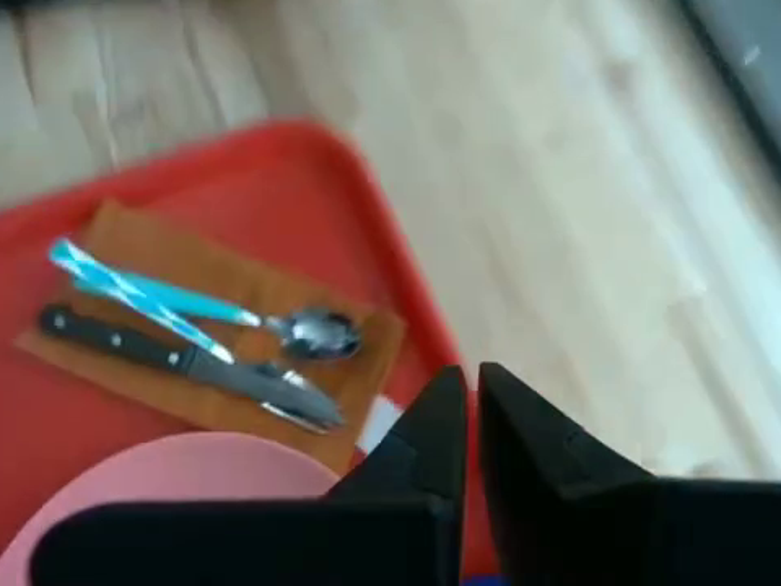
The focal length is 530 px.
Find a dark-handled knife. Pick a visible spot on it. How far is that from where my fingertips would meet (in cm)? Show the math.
Where the fingertips would meet: pixel (466, 384), depth ≈ 10.9 cm
Dark-handled knife: pixel (267, 383), depth ≈ 34.3 cm
Forward = object depth - fingertip depth = 34.3 - 10.9 = 23.4 cm
Right of the fingertips ≈ -10.6 cm
Down from the fingertips ≈ 3.9 cm
Straight-line distance = √(forward² + right² + down²) = √(23.4² + (-10.6)² + 3.9²) = 26.0 cm
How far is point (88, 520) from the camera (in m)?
0.035
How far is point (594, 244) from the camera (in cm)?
41.2
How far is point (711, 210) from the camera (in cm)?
42.9
